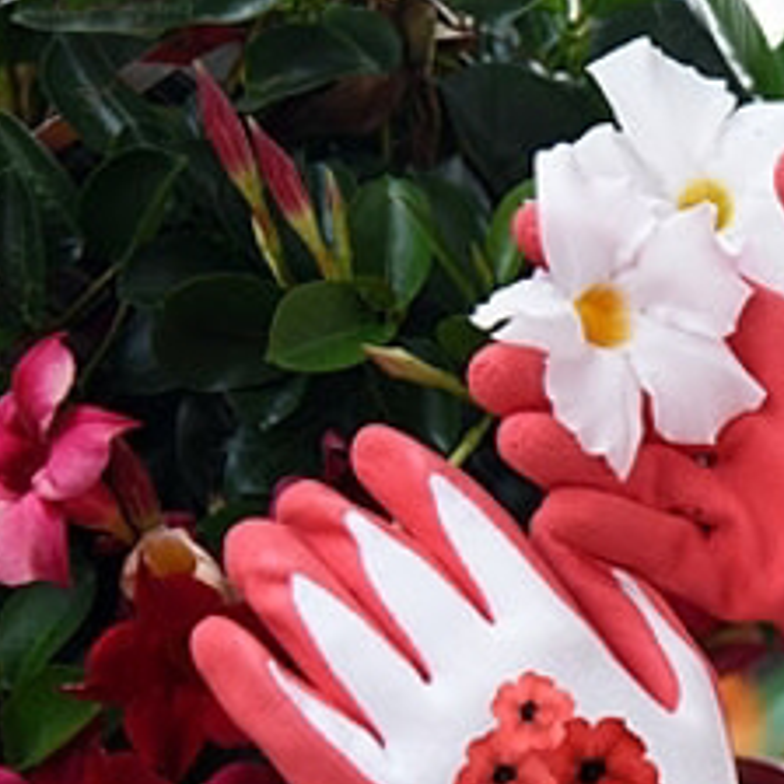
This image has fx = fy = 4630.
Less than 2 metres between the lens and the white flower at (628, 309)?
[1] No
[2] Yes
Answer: [2]
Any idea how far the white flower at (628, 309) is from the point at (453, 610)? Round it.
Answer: 0.1 metres
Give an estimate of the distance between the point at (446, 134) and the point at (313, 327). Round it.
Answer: 0.1 metres
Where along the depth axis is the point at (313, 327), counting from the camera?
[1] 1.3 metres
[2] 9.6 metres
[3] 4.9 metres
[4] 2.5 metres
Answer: [1]
